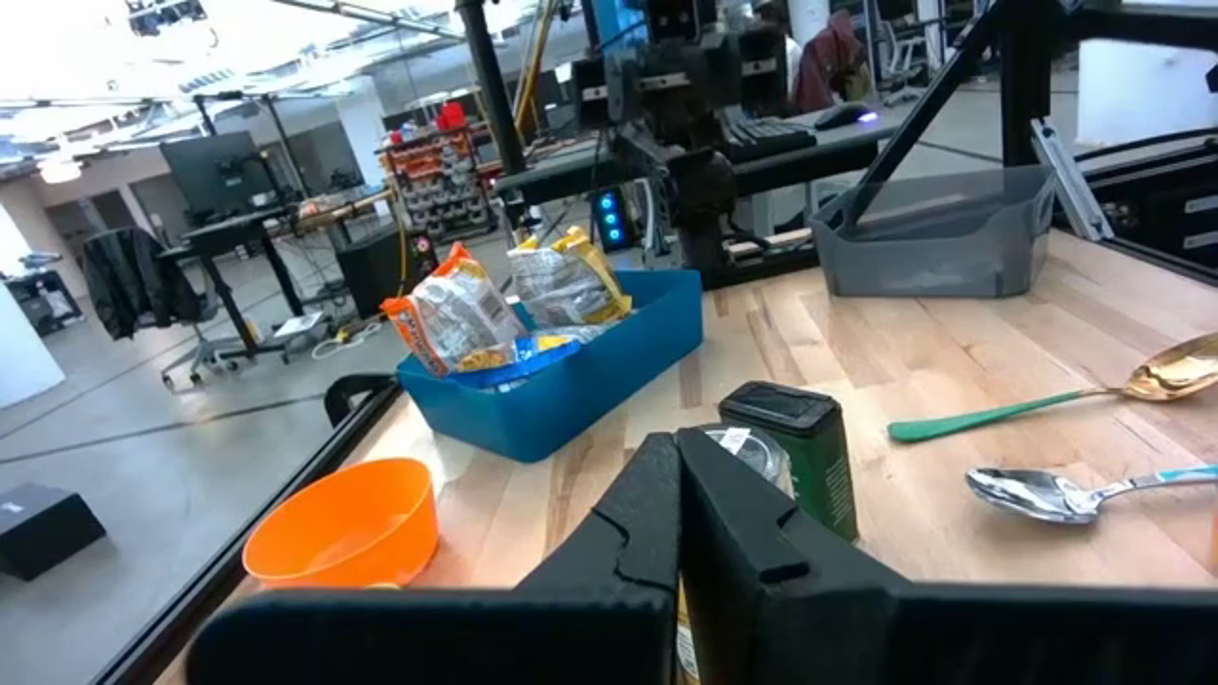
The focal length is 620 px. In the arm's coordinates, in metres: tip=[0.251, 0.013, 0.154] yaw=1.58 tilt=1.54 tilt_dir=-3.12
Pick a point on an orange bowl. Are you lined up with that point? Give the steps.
Orange bowl: at (373, 545)
Where the gripper would land if lowered vertically: below the image
Gap right in the image ~ -0.192 m
Gap up in the image ~ 0.190 m
Image right, in the arm's axes = (cos(yaw), sin(yaw)) = (cos(1.58), sin(1.58)) = (-0.009, 1.000)
Image up, in the arm's axes = (-sin(yaw), cos(yaw)) = (-1.000, -0.009)
Move = gap right * image right + gap up * image up = -0.192 * (-0.009, 1.000) + 0.190 * (-1.000, -0.009) = (-0.188, -0.194) m
Goal = tip + move = (0.251, 0.013) + (-0.188, -0.194) = (0.063, -0.181) m
Distance to move = sqrt((-0.188)**2 + (-0.194)**2) = 0.270 m
Lined up (within 0.02 m)? 0.270 >= 0.02, so no
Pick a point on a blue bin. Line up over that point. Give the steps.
Blue bin: at (522, 421)
Where the gripper would land if lowered vertically: below the image
Gap right in the image ~ -0.123 m
Gap up in the image ~ 0.316 m
Image right, in the arm's axes = (cos(yaw), sin(yaw)) = (cos(1.58), sin(1.58)) = (-0.009, 1.000)
Image up, in the arm's axes = (-sin(yaw), cos(yaw)) = (-1.000, -0.009)
Move = gap right * image right + gap up * image up = -0.123 * (-0.009, 1.000) + 0.316 * (-1.000, -0.009) = (-0.315, -0.126) m
Goal = tip + move = (0.251, 0.013) + (-0.315, -0.126) = (-0.064, -0.113) m
Distance to move = sqrt((-0.315)**2 + (-0.126)**2) = 0.339 m
Lined up before the move (within 0.02 m)? 0.339 >= 0.02, so no
